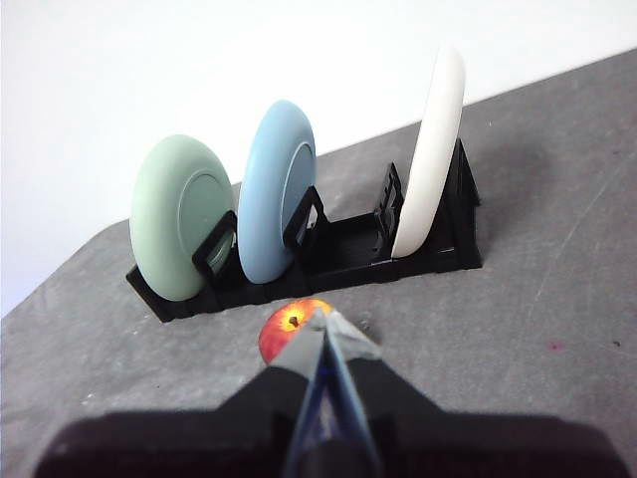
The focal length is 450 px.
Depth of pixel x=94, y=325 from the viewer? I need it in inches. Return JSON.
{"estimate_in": 25.8}
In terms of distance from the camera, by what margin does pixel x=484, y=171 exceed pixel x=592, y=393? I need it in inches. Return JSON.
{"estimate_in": 10.5}
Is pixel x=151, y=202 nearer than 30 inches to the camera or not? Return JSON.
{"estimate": true}
